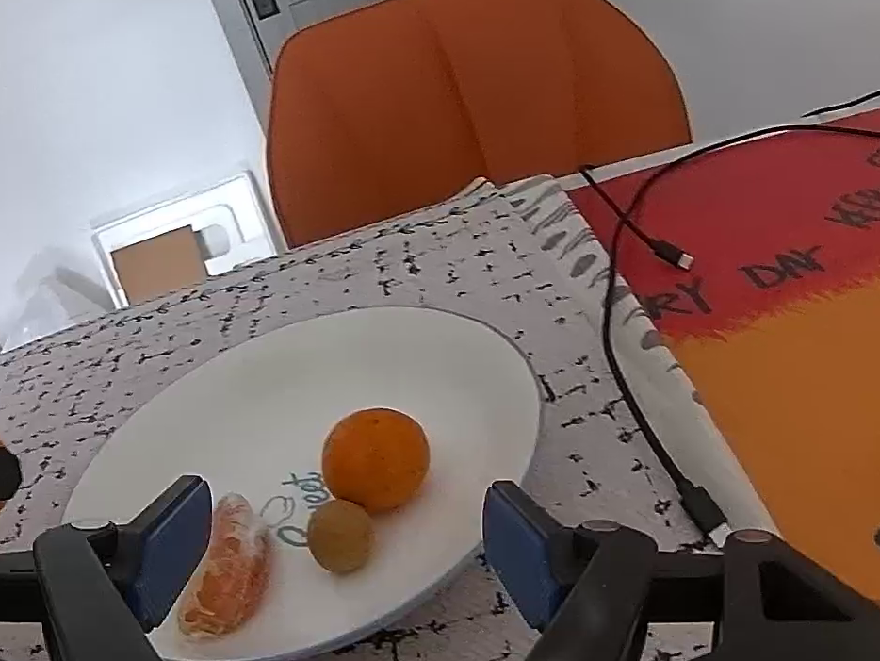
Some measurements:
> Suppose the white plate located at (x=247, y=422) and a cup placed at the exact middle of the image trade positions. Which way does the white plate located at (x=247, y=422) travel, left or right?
right
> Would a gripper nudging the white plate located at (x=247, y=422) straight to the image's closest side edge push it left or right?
left
